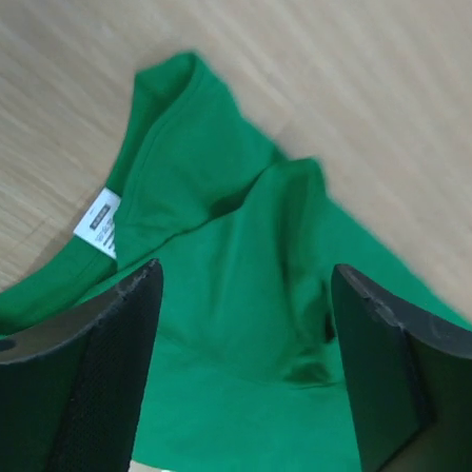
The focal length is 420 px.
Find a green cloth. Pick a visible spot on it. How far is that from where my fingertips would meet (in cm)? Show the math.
Where the fingertips would meet: at (249, 272), depth ≈ 14.9 cm
Green cloth: at (244, 230), depth ≈ 27.2 cm
Forward = object depth - fingertip depth = 27.2 - 14.9 = 12.3 cm
Right of the fingertips ≈ -0.6 cm
Down from the fingertips ≈ -1.3 cm
Straight-line distance = √(forward² + right² + down²) = √(12.3² + (-0.6)² + (-1.3)²) = 12.4 cm
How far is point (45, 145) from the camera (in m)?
0.222
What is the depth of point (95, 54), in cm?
22.6
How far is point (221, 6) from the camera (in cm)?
25.4
